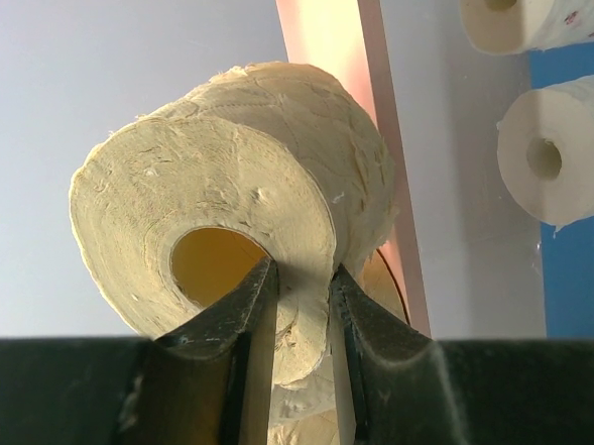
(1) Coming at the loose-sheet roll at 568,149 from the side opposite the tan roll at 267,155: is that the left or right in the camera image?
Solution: Right
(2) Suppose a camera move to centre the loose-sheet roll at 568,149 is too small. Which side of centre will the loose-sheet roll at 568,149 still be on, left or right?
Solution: Right
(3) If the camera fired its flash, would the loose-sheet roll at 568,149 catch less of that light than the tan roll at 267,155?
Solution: Yes
